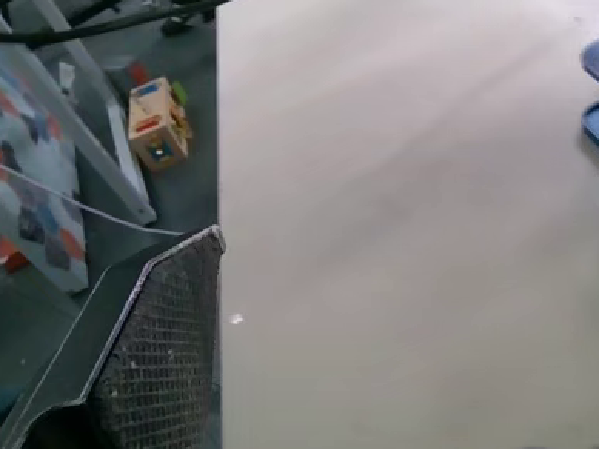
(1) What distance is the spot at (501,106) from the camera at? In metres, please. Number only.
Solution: 0.345
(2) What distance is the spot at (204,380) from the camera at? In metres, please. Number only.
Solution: 0.090
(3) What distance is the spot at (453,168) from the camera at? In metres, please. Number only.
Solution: 0.321
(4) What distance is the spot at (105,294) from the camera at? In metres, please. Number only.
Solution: 0.077
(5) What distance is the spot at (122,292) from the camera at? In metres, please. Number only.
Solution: 0.075
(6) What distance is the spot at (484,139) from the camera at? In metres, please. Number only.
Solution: 0.331
